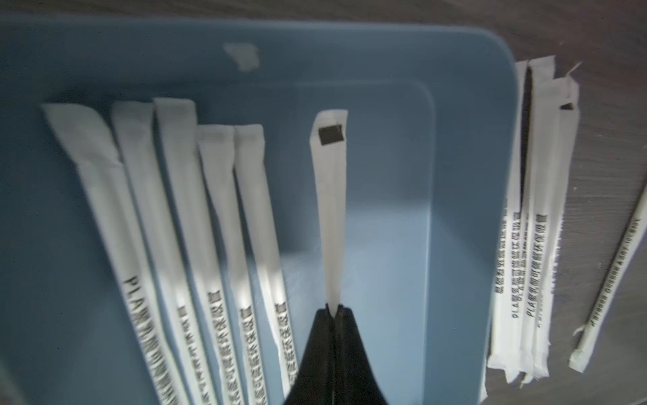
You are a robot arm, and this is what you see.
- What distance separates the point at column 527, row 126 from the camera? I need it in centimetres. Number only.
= 14.9
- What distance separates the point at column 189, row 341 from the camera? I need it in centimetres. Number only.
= 11.0
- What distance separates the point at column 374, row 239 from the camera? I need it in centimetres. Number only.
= 13.4
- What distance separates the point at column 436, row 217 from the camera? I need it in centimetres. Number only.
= 13.7
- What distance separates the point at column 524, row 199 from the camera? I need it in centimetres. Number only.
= 16.1
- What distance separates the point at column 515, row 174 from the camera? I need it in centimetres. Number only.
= 15.3
